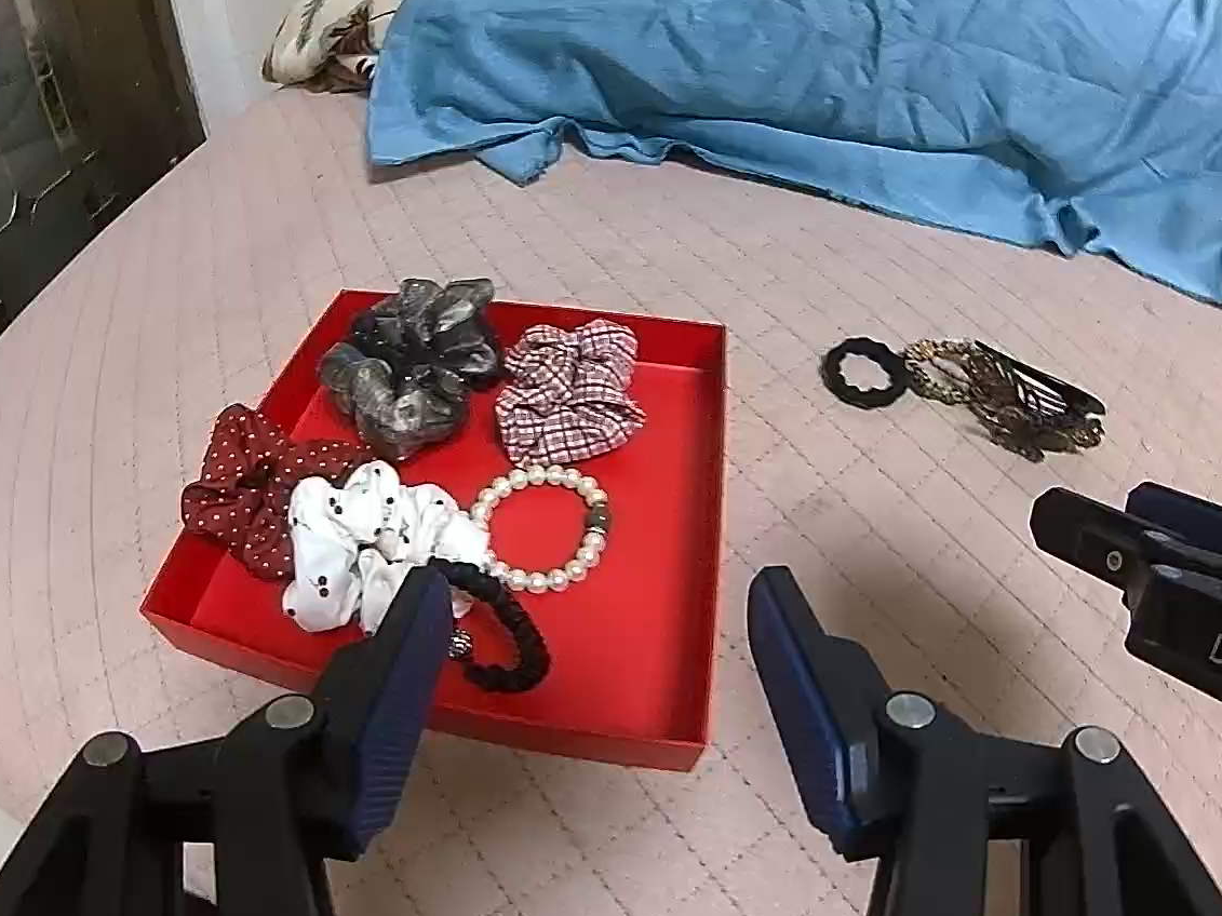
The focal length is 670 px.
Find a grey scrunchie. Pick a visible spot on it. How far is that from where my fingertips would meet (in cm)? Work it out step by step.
Where the fingertips would meet: at (600, 583), depth ≈ 13.1 cm
Grey scrunchie: at (415, 367), depth ≈ 32.8 cm
Forward = object depth − fingertip depth = 32.8 − 13.1 = 19.7 cm
Right of the fingertips ≈ -9.5 cm
Down from the fingertips ≈ -5.7 cm
Total distance = √(forward² + right² + down²) = √(19.7² + (-9.5)² + (-5.7)²) = 22.6 cm
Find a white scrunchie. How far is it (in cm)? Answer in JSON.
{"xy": [361, 540], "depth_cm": 24.9}
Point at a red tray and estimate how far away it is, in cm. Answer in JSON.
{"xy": [674, 551], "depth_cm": 29.7}
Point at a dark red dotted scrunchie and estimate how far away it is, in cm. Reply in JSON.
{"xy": [247, 492], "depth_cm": 26.3}
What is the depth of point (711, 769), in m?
0.226
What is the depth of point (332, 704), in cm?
7.7
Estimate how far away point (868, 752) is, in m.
0.066
